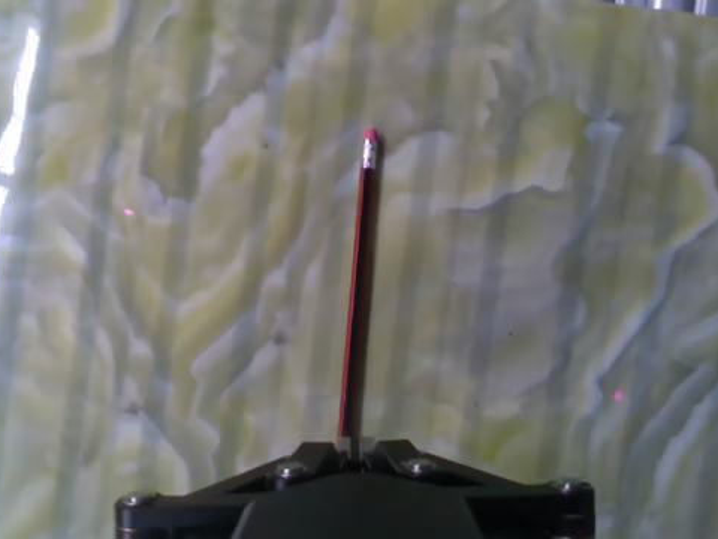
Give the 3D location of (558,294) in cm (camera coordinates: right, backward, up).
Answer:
(10.0, -33.6, -1.2)

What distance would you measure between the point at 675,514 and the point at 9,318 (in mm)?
349

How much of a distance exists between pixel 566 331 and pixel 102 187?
244 millimetres

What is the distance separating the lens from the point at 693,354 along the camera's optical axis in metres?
0.334

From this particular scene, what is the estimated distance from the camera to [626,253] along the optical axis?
1.095 ft

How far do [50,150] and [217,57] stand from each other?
3.82 inches

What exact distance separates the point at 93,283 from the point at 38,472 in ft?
0.329

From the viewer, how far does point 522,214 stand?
33.6 centimetres

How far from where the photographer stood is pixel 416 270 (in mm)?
339

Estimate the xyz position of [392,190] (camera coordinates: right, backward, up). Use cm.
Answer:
(1.7, -33.8, 4.0)

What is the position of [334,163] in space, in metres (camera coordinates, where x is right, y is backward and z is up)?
(-0.012, -0.339, 0.053)

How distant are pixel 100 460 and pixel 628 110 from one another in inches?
12.51

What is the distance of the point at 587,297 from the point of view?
0.335 meters

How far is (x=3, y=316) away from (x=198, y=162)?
0.126 metres

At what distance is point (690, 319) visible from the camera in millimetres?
333

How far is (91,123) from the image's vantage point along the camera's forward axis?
1.128 ft

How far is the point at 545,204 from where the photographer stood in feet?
1.099

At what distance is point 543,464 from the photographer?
1.110ft
